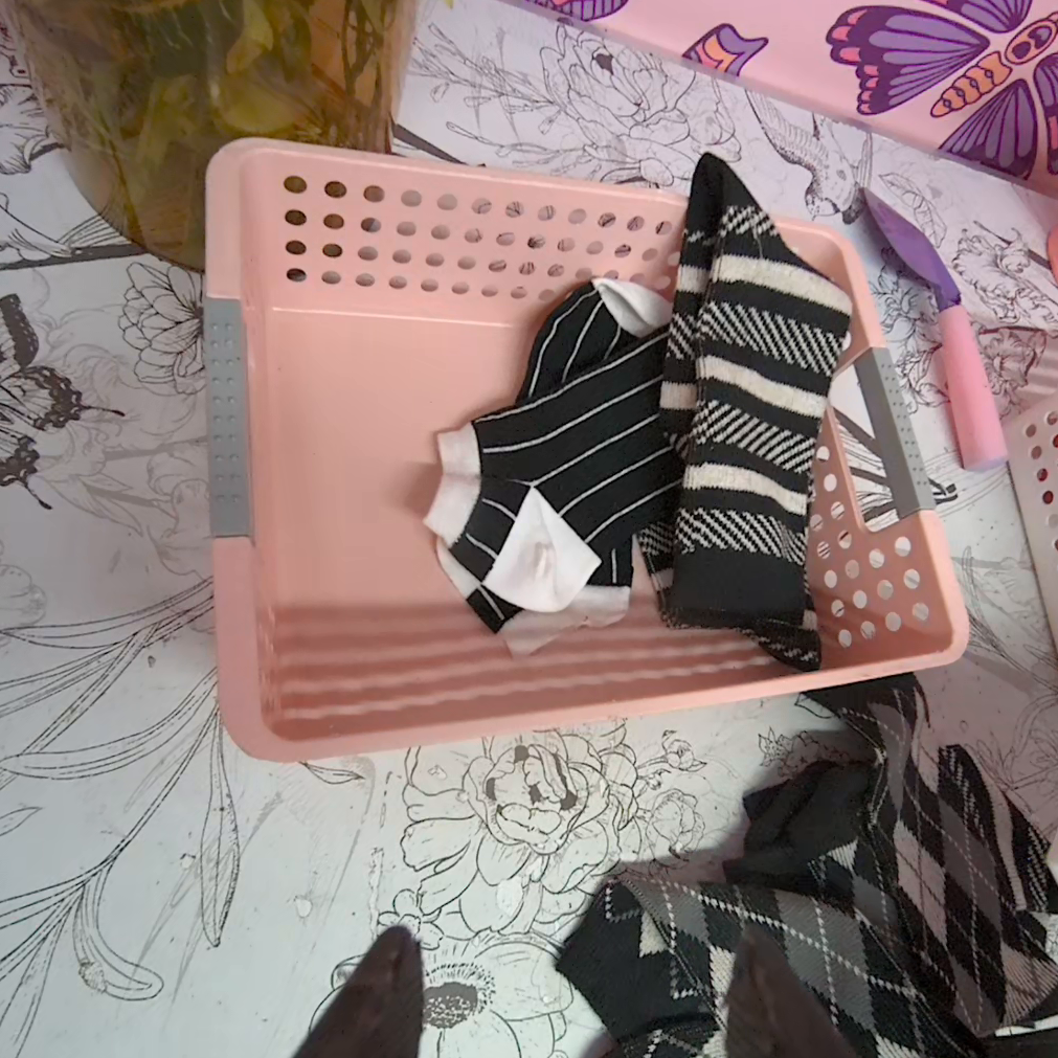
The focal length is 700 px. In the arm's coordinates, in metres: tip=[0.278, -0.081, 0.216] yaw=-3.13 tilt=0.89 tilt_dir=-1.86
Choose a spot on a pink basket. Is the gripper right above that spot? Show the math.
Pink basket: at (386, 270)
Going straight down, the gripper lands at: (396, 897)
Error right in the image ≈ -0.031 m
Error up in the image ≈ 0.245 m
Image right, in the arm's axes = (cos(yaw), sin(yaw)) = (cos(-3.13), sin(-3.13)) = (-1.000, -0.012)
Image up, in the arm's axes = (-sin(yaw), cos(yaw)) = (0.012, -1.000)
Move = error right × image right + error up × image up = -0.031 × (-1.000, -0.012) + 0.245 × (0.012, -1.000) = (0.034, -0.245) m
New position = tip + move = (0.278, -0.081) + (0.034, -0.245) = (0.312, -0.326) m
Length of the move = √(0.034² + (-0.245)²) = 0.247 m
Lined up (within 0.02 m)? 0.247 ≥ 0.02, so no
